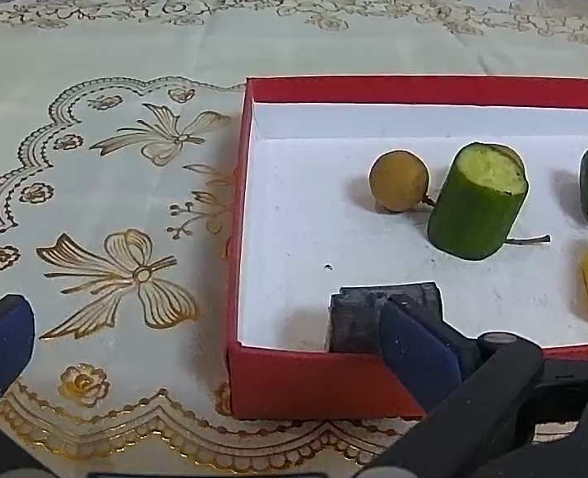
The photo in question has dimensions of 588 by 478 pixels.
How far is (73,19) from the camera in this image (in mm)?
495

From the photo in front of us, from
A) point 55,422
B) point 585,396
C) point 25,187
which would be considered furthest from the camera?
point 25,187

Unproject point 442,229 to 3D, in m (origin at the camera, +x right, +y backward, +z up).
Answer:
(0.061, -0.248, 0.003)

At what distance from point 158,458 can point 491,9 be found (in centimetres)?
53.4

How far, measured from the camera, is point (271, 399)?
7.03 inches

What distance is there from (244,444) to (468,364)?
9.7 centimetres

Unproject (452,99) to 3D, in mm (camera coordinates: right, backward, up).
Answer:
(87, -320, 73)

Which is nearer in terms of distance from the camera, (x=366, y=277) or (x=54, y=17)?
(x=366, y=277)

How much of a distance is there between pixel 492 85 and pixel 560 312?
0.146 metres

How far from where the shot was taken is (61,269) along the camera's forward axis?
239 mm

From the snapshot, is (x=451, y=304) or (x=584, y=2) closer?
(x=451, y=304)

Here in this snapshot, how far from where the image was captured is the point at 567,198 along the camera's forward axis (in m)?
0.285

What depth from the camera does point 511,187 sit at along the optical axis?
232 millimetres

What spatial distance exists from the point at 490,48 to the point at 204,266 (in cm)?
33.0

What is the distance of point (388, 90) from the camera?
1.038 ft

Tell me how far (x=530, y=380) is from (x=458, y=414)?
0.68 inches

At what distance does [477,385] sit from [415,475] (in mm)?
24

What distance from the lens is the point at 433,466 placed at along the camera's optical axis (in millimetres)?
69

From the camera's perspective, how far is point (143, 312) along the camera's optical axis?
0.222 metres

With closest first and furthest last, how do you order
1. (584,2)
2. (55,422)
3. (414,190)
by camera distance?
(55,422) → (414,190) → (584,2)

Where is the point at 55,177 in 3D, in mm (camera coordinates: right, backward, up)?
(-120, -294, 30)

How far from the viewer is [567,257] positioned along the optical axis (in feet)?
0.818
